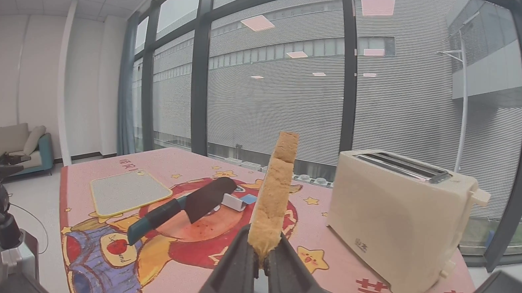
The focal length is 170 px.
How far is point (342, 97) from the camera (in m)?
1.109
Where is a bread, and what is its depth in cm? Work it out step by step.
Position in the image: (274, 197)
Edges: (257, 196), (288, 202)
Span in the image = √((288 − 257)² + (202 − 196)²) = 32 px
Real span ≈ 1.6 cm
Distance = focal length × real span ÷ span in the image = 170 × 1.6 ÷ 32 = 8.5 cm
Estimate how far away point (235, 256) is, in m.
0.063
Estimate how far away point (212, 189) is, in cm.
36.0
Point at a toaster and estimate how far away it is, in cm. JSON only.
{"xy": [400, 216], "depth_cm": 17.2}
